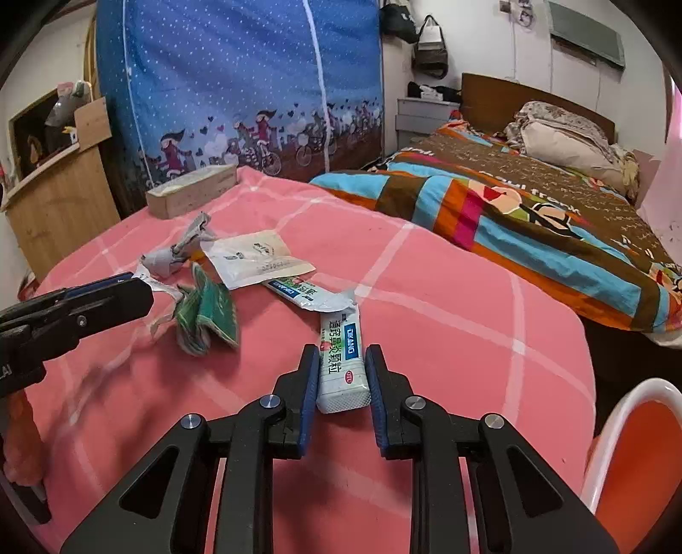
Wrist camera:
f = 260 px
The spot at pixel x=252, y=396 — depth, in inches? 4.3in
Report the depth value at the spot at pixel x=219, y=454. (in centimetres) 6.1cm
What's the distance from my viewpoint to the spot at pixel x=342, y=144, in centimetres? 120.5cm
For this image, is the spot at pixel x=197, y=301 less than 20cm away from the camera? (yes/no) Yes
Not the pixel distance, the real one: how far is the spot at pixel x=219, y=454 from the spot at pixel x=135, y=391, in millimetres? 92mm
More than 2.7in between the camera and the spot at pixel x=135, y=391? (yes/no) Yes
